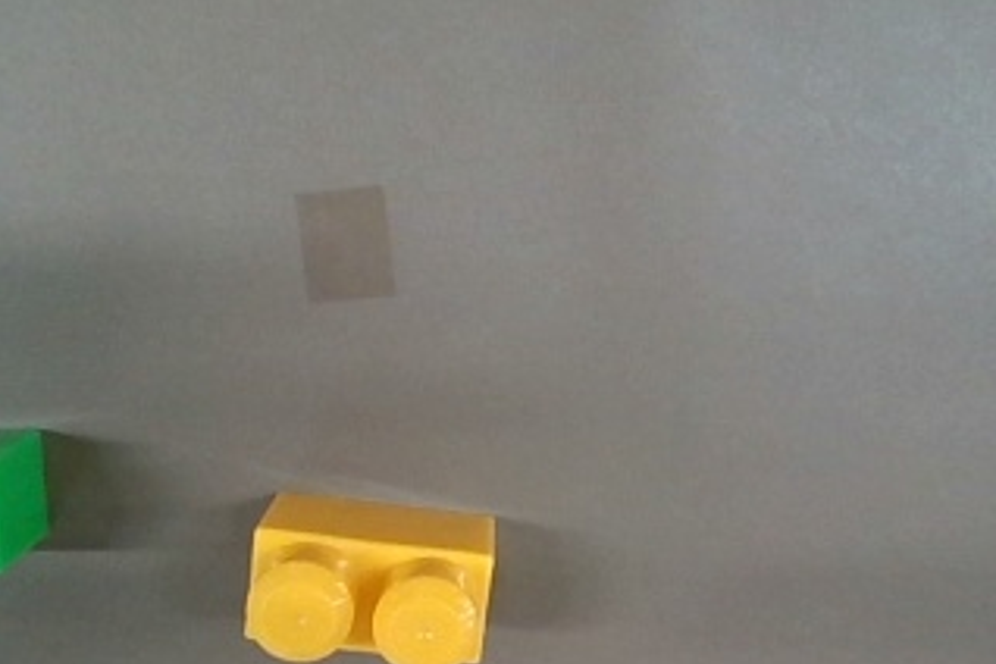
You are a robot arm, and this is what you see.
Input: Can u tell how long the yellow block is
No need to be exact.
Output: around 6 centimeters
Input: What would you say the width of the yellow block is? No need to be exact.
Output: roughly 4 centimeters
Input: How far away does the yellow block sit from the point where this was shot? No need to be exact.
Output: I'd say 31 centimeters.
